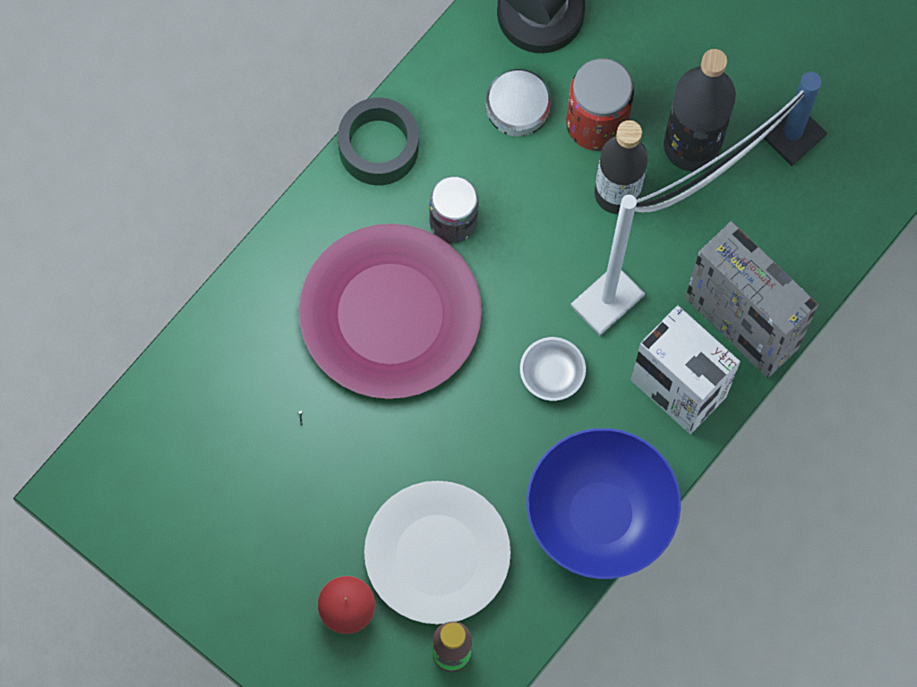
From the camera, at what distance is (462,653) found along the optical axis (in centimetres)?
363.1

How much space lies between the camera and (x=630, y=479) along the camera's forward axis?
378.2cm

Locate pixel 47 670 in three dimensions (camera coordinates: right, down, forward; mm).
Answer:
(-644, 513, 4668)

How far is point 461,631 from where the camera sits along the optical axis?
3606 mm

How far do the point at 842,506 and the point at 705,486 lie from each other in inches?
8.70

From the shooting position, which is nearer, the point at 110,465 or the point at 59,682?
the point at 110,465

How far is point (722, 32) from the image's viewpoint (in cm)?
396.3

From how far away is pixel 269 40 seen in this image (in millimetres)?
4966

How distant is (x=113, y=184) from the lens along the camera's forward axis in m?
4.89

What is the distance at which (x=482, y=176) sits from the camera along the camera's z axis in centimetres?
390.2

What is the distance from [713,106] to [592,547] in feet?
1.89

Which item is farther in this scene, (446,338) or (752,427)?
(752,427)

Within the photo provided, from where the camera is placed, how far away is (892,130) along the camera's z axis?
392.8cm

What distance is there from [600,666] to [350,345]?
3.461ft

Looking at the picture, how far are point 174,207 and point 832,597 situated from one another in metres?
1.24

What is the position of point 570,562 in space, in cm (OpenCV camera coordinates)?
(14.1, 27.4, 372.7)

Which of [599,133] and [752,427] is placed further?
[752,427]

